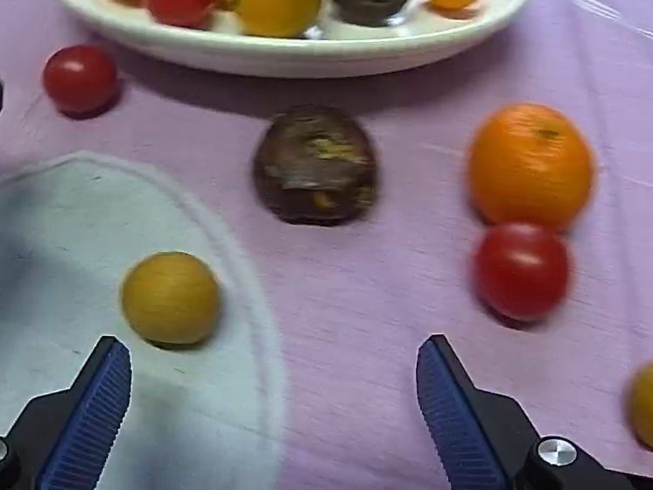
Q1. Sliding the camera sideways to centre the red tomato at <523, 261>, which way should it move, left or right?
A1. right

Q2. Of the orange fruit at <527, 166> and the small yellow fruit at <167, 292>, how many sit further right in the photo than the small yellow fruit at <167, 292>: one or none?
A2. one

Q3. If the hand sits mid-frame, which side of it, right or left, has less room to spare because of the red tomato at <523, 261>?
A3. right

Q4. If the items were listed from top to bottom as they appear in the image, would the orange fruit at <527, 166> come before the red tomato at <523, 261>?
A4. yes

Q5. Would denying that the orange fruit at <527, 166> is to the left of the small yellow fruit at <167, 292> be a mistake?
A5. no

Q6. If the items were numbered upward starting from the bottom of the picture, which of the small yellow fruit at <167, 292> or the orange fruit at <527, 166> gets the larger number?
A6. the orange fruit

